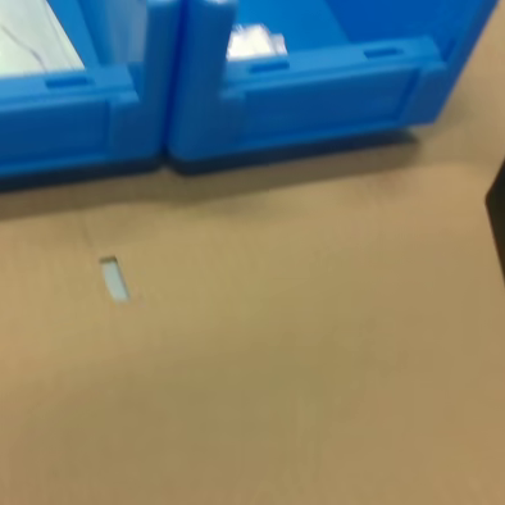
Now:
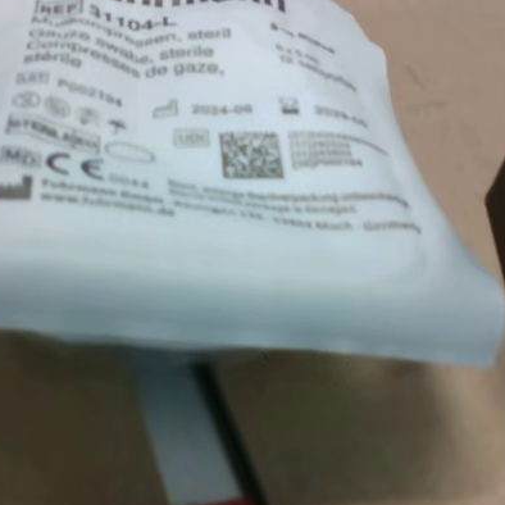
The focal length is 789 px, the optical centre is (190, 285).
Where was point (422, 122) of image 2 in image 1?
out of view
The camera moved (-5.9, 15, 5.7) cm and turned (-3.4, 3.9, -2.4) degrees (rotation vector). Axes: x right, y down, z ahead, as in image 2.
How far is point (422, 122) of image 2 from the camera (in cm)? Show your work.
In image 1: out of view, so can't triangulate
Depth by eye ≈ 17.1 cm
